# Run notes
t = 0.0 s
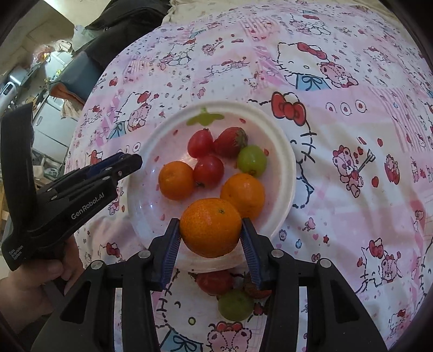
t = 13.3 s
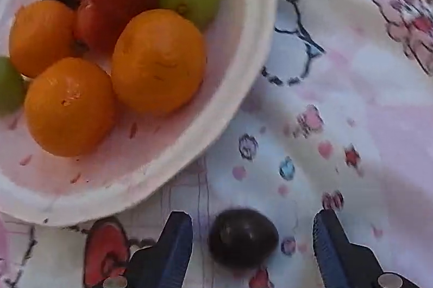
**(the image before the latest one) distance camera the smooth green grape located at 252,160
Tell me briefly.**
6.0 inches.

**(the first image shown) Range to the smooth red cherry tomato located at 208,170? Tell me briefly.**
Depth: 6.7 inches.

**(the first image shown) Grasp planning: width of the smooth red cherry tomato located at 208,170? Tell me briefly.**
About 1.2 inches, judging by the image.

